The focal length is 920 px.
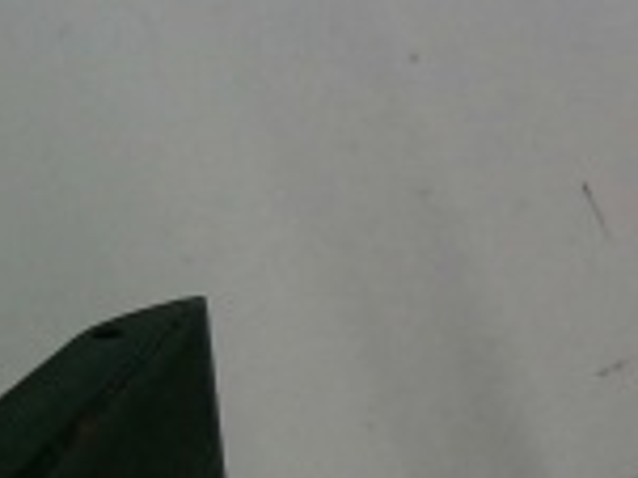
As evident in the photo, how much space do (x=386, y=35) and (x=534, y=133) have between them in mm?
45

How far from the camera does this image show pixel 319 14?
23.9 cm

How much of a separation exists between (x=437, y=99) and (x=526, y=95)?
2.2 cm

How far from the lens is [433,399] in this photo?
0.215 meters

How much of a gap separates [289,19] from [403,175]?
4.9 cm

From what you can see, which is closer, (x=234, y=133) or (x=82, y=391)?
(x=82, y=391)

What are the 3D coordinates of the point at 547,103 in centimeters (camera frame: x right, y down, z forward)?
(5.8, -3.4, 22.7)

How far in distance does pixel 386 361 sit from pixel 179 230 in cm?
5.8

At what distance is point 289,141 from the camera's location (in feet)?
0.763

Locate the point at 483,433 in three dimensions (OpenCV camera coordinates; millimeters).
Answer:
(39, 46, 211)

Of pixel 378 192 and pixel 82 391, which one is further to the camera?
pixel 378 192

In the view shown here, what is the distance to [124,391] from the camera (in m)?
0.082

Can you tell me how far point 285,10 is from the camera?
24.0cm

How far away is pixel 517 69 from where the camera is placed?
23.0 centimetres

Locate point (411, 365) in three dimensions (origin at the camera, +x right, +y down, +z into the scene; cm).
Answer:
(2.2, 3.0, 21.7)

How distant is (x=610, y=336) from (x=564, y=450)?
3.0 cm

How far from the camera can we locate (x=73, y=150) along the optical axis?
0.780ft

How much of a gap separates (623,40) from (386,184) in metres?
0.072

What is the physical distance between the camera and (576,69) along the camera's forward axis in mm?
229

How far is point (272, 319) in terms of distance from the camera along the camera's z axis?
0.733 ft
